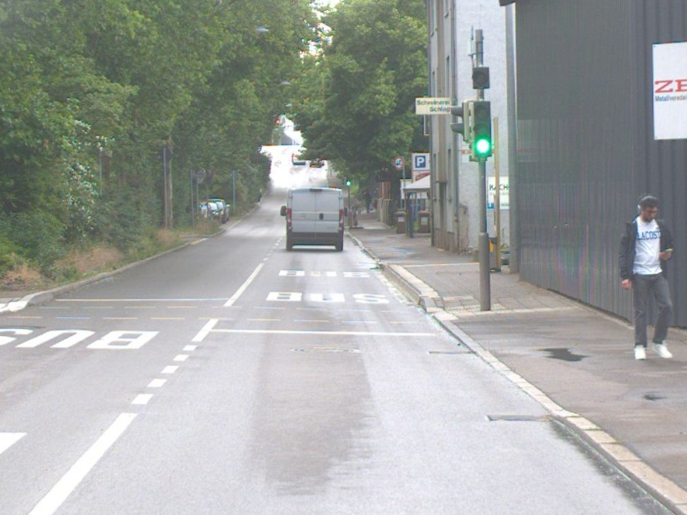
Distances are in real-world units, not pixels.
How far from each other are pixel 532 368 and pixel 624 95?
1026 cm

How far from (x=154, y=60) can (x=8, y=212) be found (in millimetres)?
21370

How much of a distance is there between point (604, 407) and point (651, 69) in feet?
40.9

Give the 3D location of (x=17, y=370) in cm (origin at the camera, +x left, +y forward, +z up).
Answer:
(313, 2333, -108)

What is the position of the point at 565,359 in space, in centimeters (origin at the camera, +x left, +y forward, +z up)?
(-234, 2572, -107)

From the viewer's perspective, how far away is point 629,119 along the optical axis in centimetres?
3408

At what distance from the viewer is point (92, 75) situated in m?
58.9

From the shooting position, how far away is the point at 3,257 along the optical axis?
44094 millimetres

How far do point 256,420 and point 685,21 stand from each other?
46.2 ft

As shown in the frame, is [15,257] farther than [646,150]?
Yes

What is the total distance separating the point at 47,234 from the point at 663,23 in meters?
19.3

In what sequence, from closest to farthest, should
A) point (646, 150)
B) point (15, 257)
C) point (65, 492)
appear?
point (65, 492)
point (646, 150)
point (15, 257)

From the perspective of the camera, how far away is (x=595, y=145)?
38.1m

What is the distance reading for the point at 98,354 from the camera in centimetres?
2601

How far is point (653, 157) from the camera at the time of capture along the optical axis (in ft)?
103

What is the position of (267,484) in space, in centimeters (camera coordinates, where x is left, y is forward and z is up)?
(44, 1409, -131)

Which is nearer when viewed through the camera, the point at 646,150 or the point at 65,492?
the point at 65,492

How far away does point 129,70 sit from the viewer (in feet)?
224

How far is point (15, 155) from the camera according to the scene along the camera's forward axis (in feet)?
160

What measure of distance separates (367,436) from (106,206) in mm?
38505

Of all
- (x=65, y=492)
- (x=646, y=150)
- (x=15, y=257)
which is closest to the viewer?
(x=65, y=492)

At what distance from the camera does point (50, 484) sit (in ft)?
46.1
